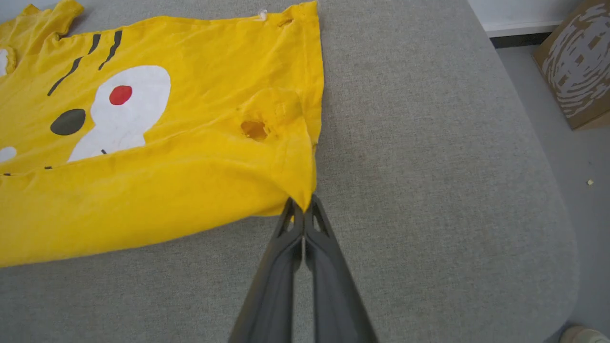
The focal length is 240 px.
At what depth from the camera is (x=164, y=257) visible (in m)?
0.183

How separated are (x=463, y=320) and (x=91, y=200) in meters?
0.280

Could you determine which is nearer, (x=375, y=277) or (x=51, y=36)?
(x=375, y=277)

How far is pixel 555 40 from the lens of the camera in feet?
1.743

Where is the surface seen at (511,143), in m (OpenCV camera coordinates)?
(0.175, -0.023, 0.192)

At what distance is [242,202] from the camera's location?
0.471 ft

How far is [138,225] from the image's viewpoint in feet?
0.509

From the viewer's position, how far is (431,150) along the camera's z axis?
7.43 inches

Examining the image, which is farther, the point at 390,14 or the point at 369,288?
the point at 390,14

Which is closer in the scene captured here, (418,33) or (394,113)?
(394,113)

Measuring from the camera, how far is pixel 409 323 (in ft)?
0.532

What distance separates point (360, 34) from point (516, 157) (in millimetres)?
178

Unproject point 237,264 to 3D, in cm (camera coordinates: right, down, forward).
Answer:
(-5.1, 7.2, 17.8)

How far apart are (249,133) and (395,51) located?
6.48 inches

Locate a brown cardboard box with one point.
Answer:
(576,62)

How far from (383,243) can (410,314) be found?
5.2cm

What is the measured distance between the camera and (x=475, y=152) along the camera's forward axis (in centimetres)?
18.9

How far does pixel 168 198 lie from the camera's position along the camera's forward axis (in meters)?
0.155
